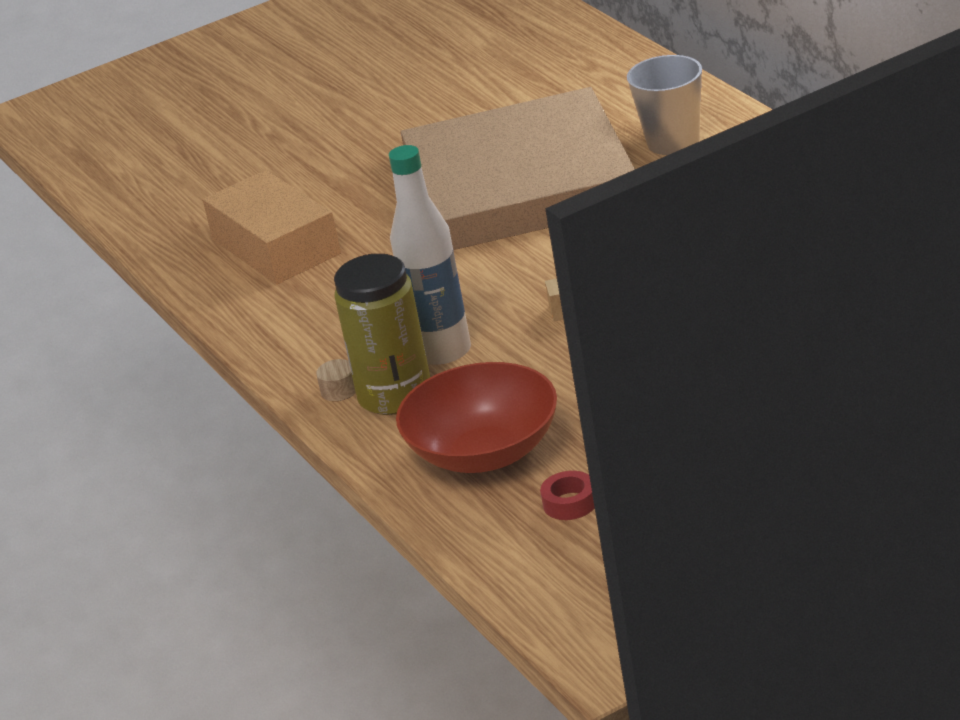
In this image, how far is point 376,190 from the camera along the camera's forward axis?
2927mm

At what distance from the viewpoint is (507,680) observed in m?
3.39

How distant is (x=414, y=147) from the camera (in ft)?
8.22

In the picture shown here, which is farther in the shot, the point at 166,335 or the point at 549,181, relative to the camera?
the point at 166,335

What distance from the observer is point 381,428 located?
2522mm

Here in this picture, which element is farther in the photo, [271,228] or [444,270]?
[271,228]

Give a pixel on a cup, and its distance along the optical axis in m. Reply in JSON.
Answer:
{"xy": [667, 101], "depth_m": 2.839}

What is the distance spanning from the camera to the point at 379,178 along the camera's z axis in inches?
116.12

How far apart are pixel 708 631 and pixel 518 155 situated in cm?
99.4

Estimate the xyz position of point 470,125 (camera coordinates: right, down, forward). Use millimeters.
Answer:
(-11, -269, 2937)

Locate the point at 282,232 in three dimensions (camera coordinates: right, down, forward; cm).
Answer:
(-21.4, -13.8, 276.8)

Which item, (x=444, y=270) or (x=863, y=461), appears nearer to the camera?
(x=863, y=461)

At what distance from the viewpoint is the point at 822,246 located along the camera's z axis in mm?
1869

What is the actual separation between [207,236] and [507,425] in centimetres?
57.2

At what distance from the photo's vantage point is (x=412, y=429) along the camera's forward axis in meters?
2.46

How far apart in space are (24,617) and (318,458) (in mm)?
1294

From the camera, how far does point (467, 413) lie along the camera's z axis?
2.50m

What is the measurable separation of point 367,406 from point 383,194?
44.6 cm
